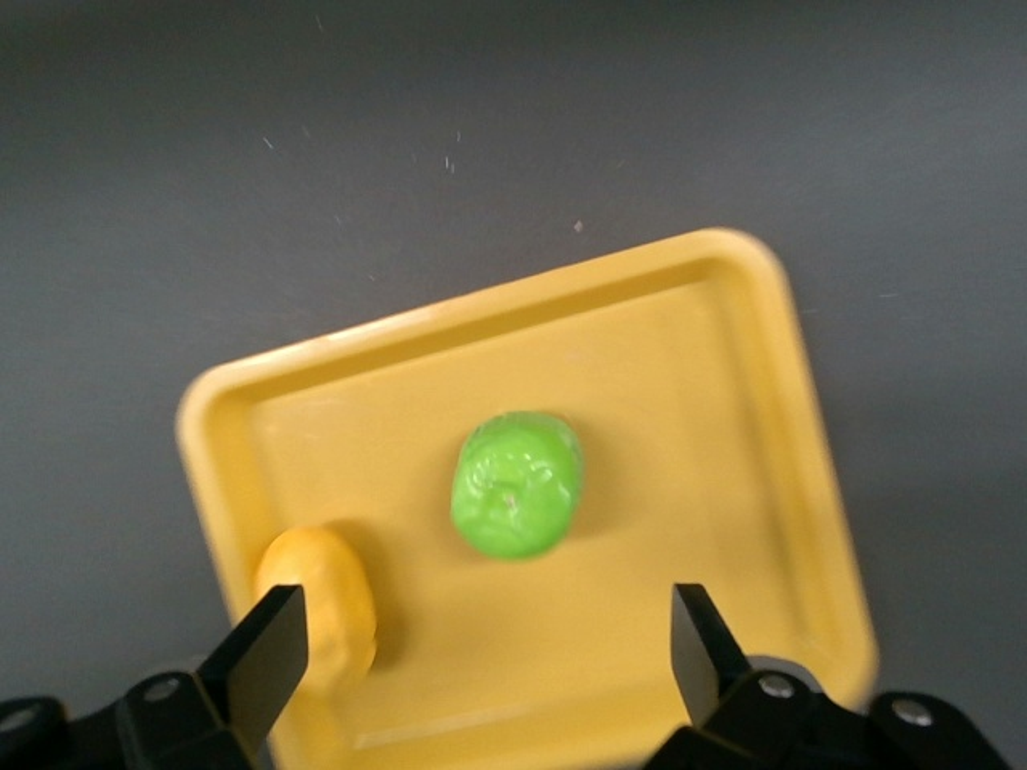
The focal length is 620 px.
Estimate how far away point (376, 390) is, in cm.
35.1
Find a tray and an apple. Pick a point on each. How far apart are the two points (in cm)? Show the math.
Tray: at (482, 320), depth: about 32.2 cm
Apple: at (519, 485), depth: about 28.3 cm
Difference across the image: about 8.2 cm
Depth difference = 32.2 - 28.3 = 3.9 cm
Straight-line distance = sqrt(difference across the image^2 + depth difference^2) = sqrt(8.2^2 + 3.9^2) = 9.1 cm
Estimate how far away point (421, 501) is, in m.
0.35
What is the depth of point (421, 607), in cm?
35.7
